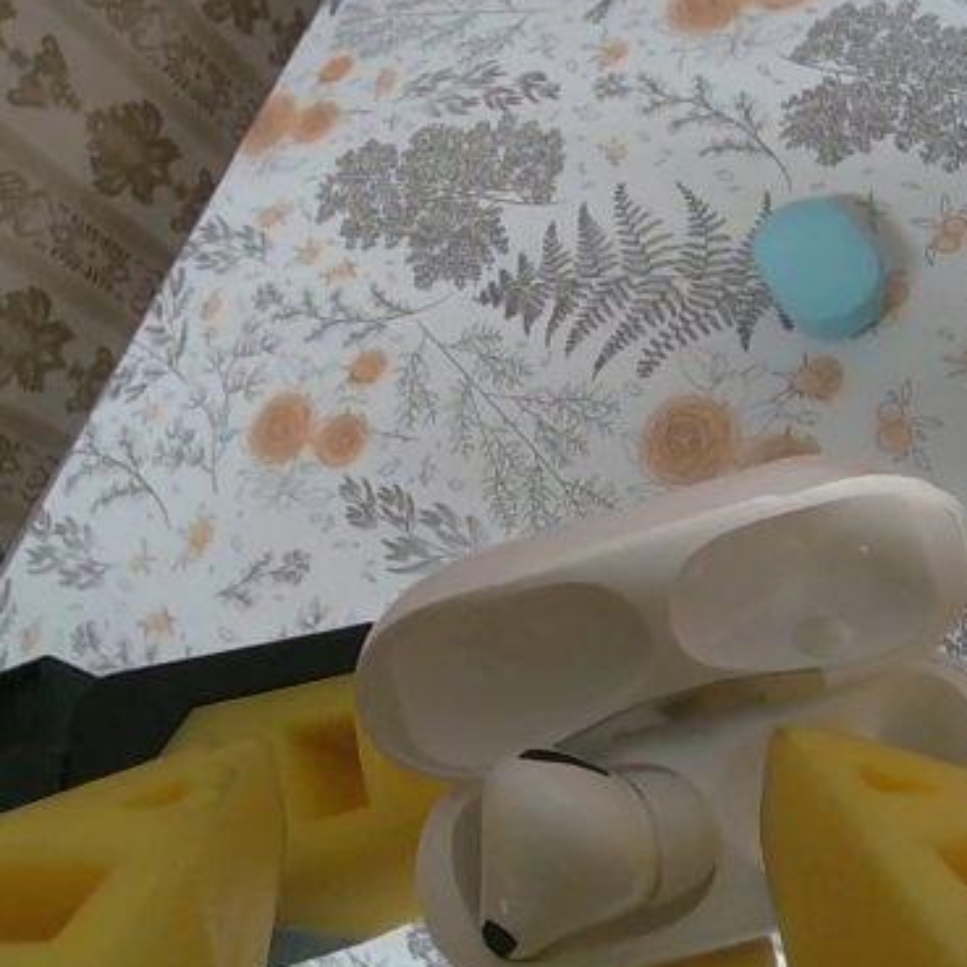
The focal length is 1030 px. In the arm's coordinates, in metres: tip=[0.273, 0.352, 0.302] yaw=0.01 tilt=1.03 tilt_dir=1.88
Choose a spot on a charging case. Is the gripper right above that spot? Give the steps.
Charging case: at (677, 685)
Going straight down, the gripper lands at: (540, 787)
Gap right in the picture: about 0.014 m
Gap up in the picture: about 0.008 m
Picture right, in the arm's axes = (cos(yaw), sin(yaw)) = (cos(0.01), sin(0.01)) = (1.000, 0.010)
Picture up, in the arm's axes = (-sin(yaw), cos(yaw)) = (-0.010, 1.000)
Move = gap right * picture right + gap up * picture up = 0.014 * (1.000, 0.010) + 0.008 * (-0.010, 1.000) = (0.014, 0.008) m
New position = tip + move = (0.273, 0.352) + (0.014, 0.008) = (0.287, 0.360) m
Length of the move = sqrt(0.014^2 + 0.008^2) = 0.016 m
Lined up (within 0.02 m)? 0.016 < 0.02, so yes
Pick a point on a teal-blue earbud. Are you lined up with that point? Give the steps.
Teal-blue earbud: at (821, 268)
Going straight down, the gripper lands at: (540, 787)
Gap right in the picture: about 0.009 m
Gap up in the picture: about 0.222 m
Picture right, in the arm's axes = (cos(yaw), sin(yaw)) = (cos(0.01), sin(0.01)) = (1.000, 0.010)
Picture up, in the arm's axes = (-sin(yaw), cos(yaw)) = (-0.010, 1.000)
Move = gap right * picture right + gap up * picture up = 0.009 * (1.000, 0.010) + 0.222 * (-0.010, 1.000) = (0.007, 0.222) m
New position = tip + move = (0.273, 0.352) + (0.007, 0.222) = (0.280, 0.574) m
Length of the move = sqrt(0.007^2 + 0.222^2) = 0.222 m
Lined up (within 0.02 m)? 0.222 >= 0.02, so no
